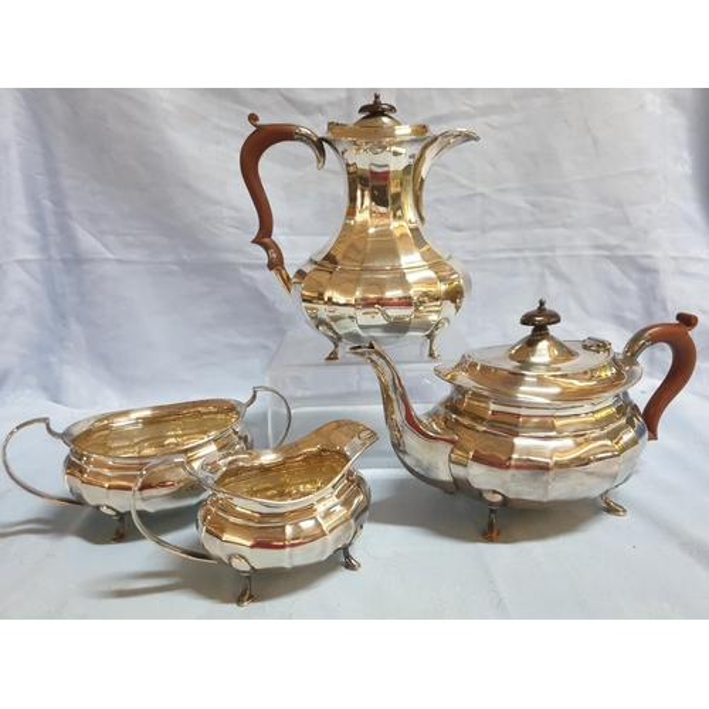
the coffee pot span across - 0.205 m
estimated depth of the coffee pot - 0.898 m
